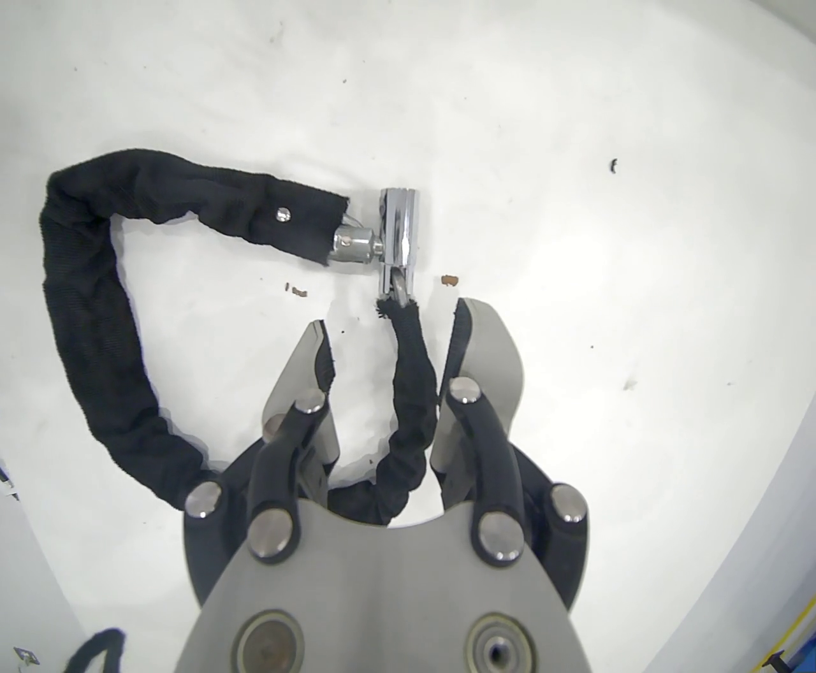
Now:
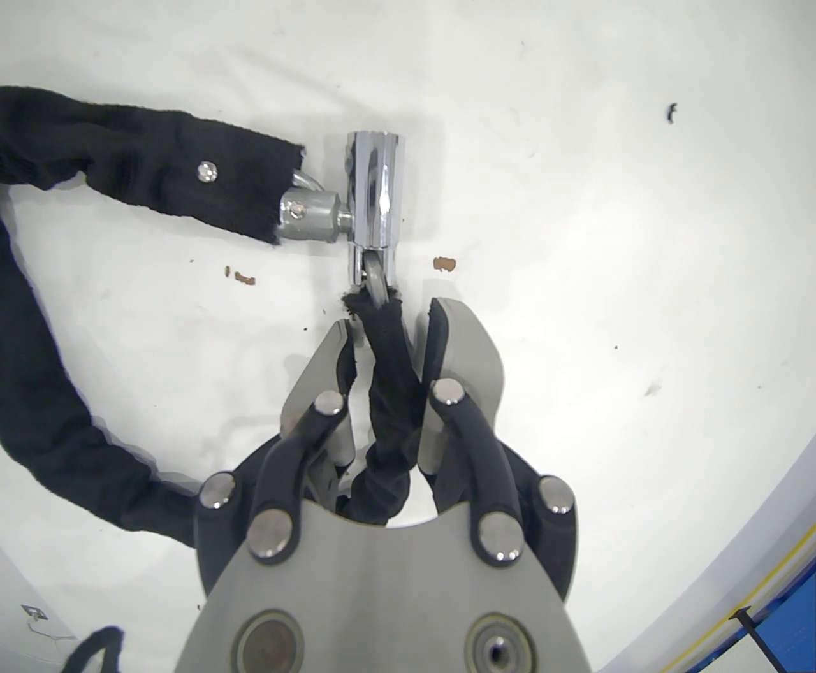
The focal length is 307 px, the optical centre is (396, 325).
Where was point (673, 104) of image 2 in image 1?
[614, 160]
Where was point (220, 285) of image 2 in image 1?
[280, 297]
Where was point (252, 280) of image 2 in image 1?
[305, 293]
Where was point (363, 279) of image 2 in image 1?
[390, 290]
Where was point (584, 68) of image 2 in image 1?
[544, 140]
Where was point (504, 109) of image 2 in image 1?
[489, 170]
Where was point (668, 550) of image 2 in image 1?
[671, 553]
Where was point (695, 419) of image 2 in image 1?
[673, 414]
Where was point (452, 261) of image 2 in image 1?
[456, 278]
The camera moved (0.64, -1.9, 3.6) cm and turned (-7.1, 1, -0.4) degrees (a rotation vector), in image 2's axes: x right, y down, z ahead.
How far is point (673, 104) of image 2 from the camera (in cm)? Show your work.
In image 1: (614, 160)
Lens distortion: too large to triangulate
Depth: about 10.1 cm
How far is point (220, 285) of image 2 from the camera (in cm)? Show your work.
In image 1: (280, 297)
Lens distortion: small
With the camera's turn undone = (280, 297) rotated by (7.1, -1, 0.4) degrees = (272, 257)
Parallax in x = 272 - 220 = 52 px
Pixels from centre = 272 - 396 = -124 px
Depth = (focal length * move right - pixels from centre * move ahead) / parallax = (307 * 0.64 - (-124) * 3.6) / 52 = (196.48 - (-446.4)) / 52 = 642.88 / 52 = 12.4 cm
